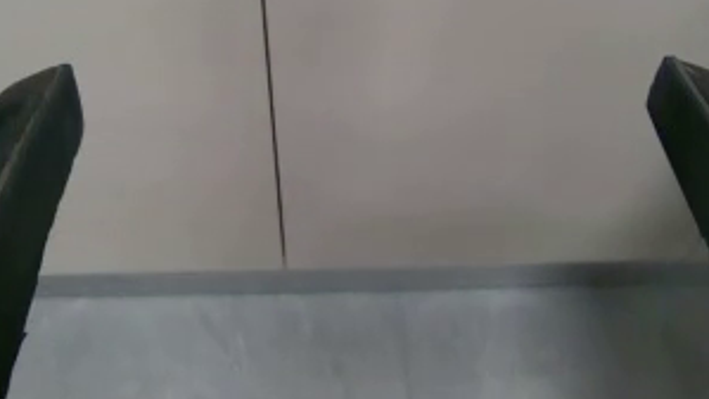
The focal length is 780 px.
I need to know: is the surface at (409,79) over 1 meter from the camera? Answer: no
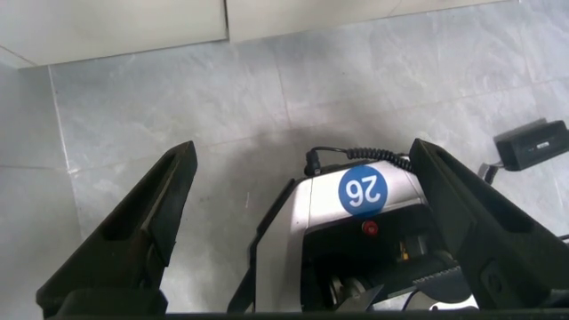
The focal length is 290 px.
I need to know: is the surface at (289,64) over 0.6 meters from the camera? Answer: yes
